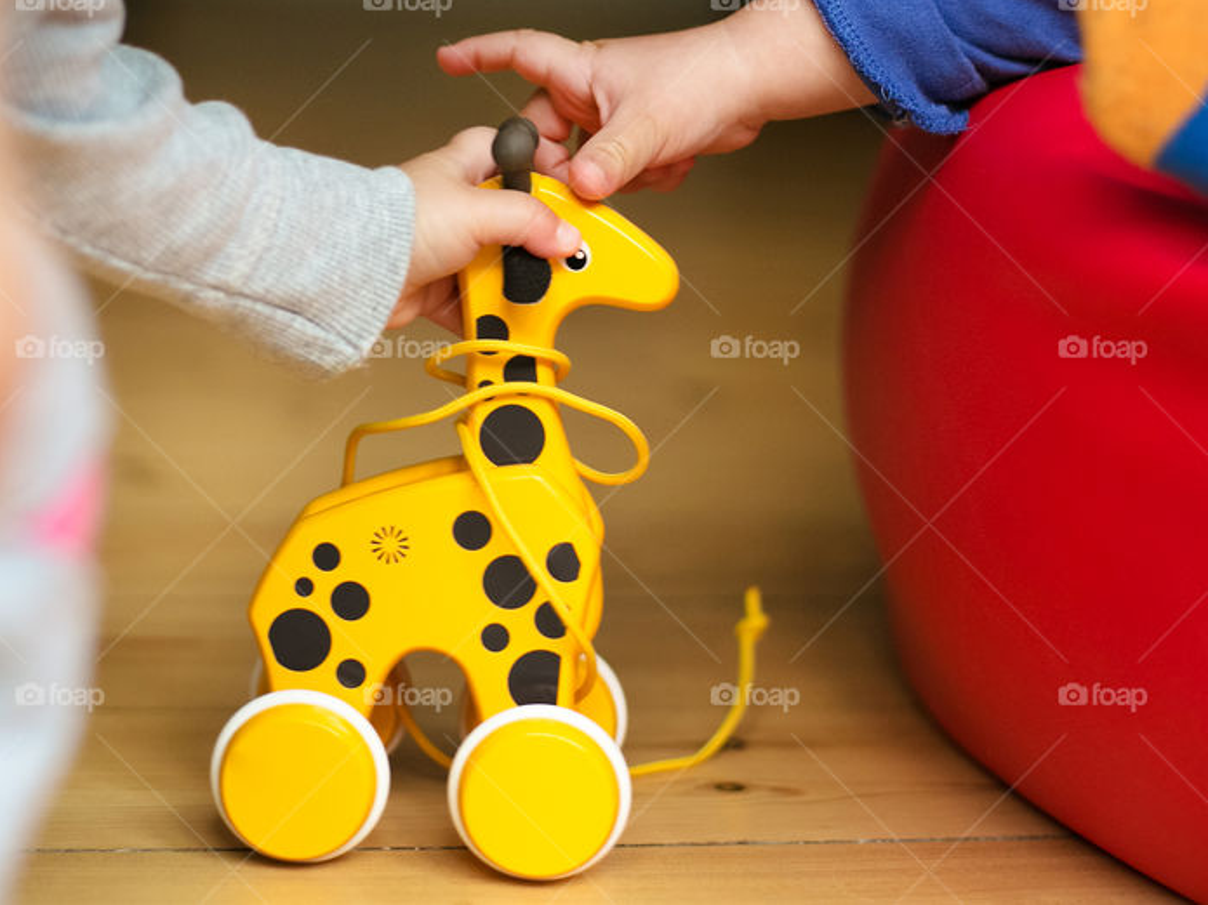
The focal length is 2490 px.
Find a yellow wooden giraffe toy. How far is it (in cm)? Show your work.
Location: (463, 587)
Opposite edges: (348, 848), (583, 202)
Apparent size = sqrt((583 - 348)^2 + (848 - 202)^2) = 687 px
Real size: about 18.6 cm
Distance = focal length * real size / apparent size = 2490 * 18.6 / 687 = 67.4 cm
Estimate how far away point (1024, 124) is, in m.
0.70
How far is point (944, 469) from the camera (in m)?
0.71
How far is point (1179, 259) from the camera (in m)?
0.63
